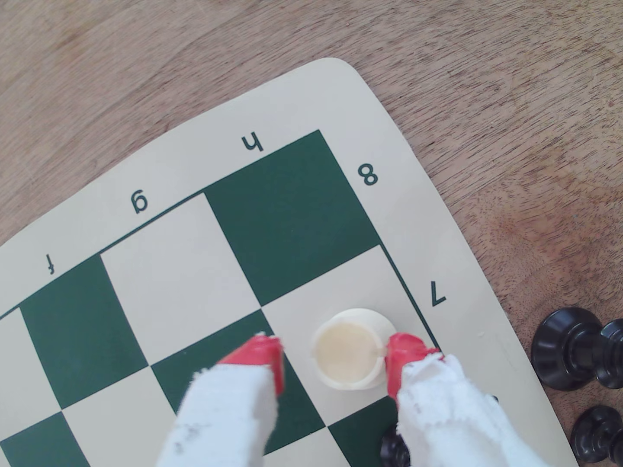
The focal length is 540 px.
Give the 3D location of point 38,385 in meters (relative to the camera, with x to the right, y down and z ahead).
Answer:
(-0.089, 0.048, 0.143)

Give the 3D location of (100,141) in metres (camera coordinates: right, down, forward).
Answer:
(-0.068, -0.030, 0.156)

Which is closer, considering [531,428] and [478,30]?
[531,428]

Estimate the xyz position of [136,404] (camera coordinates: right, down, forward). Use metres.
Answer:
(-0.052, 0.049, 0.140)

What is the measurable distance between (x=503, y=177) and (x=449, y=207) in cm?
1.9

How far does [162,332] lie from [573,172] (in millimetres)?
131

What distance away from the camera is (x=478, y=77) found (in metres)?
0.15

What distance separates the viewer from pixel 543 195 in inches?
5.72

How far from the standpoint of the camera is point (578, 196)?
14.5 centimetres

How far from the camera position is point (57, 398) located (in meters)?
0.14

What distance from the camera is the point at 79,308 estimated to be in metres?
0.15

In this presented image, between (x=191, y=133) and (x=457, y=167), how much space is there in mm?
78

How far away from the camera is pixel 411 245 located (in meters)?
0.14

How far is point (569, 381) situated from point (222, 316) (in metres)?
0.10

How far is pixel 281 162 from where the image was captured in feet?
0.49

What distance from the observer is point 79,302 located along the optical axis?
0.15 meters

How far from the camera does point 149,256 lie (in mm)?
148

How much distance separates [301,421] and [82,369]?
68 millimetres

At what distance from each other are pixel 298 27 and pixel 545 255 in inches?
4.06
